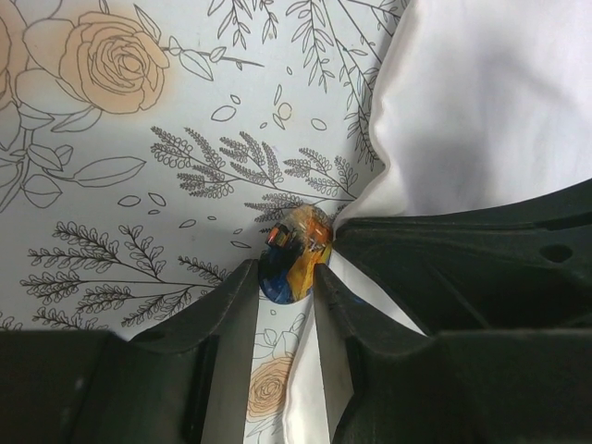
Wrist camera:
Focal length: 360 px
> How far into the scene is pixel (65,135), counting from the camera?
10.1 centimeters
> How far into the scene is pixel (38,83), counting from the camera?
9.4 centimeters
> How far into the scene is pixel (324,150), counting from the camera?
14.8 centimeters
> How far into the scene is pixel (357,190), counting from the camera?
16.6 centimeters
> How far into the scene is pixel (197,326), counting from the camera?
8.0 centimeters
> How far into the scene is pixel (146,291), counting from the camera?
13.1 centimeters
